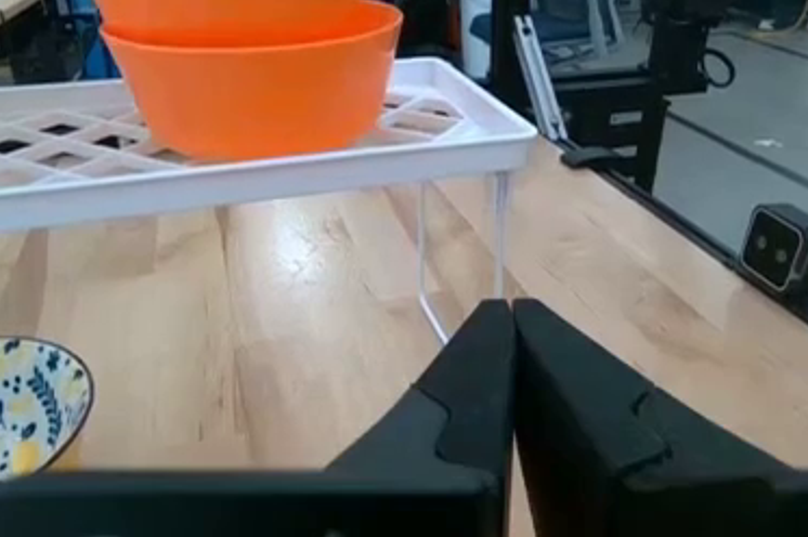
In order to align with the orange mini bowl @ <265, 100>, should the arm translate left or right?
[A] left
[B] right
[A]
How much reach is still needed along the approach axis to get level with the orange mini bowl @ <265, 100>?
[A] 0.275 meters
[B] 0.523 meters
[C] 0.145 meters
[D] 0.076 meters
[C]
